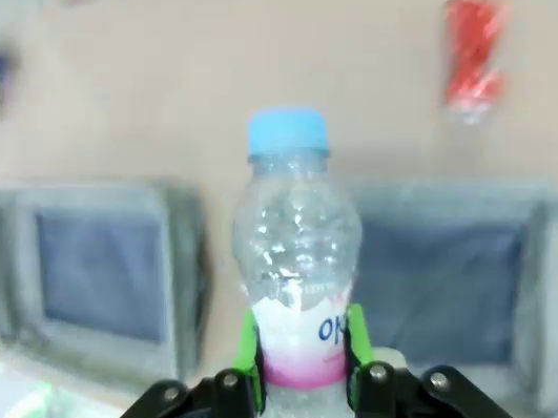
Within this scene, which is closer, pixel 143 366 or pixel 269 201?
pixel 269 201

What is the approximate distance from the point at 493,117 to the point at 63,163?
0.494 m

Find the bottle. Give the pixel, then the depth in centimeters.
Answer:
(297, 256), 11.8 centimeters

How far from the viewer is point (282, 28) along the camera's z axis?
0.369m

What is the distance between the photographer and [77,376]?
14.23 inches

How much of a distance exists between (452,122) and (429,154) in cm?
4.1

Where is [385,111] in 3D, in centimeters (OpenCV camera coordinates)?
(10.1, -9.4, 35.1)

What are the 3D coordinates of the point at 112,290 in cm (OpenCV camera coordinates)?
(-19.7, 9.4, 41.9)

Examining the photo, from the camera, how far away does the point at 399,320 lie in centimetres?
34.9

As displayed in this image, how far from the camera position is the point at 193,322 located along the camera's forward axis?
0.372 m

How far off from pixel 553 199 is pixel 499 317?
138 mm

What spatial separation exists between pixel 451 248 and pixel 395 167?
0.093 meters

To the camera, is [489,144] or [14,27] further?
[14,27]

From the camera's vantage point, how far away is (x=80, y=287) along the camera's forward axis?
0.429m

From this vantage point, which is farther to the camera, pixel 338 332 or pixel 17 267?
pixel 17 267

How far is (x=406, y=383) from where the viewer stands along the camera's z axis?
0.098m

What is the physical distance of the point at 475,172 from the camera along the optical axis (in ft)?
1.097

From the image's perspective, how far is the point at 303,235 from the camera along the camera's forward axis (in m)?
0.120
